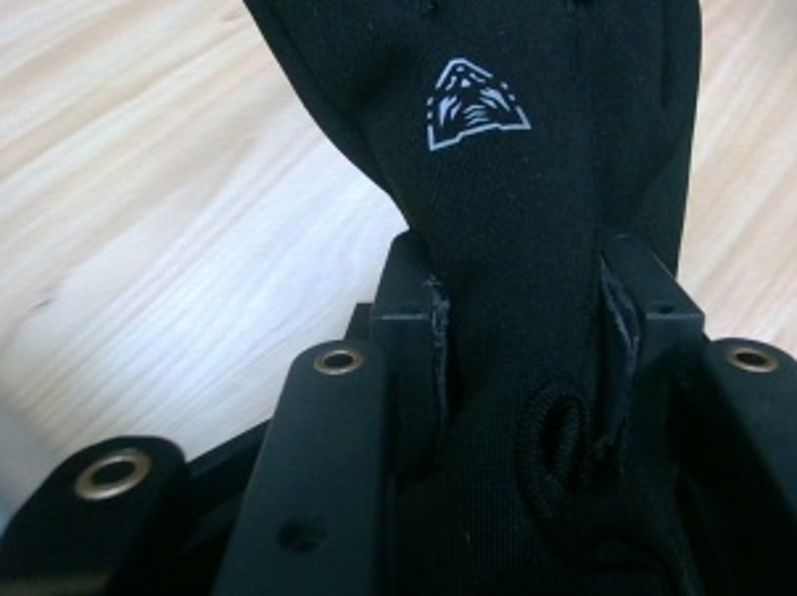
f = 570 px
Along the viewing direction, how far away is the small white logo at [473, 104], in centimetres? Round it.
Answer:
The depth is 10 centimetres.
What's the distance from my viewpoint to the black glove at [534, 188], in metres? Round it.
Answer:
Somewhere near 0.09 metres.
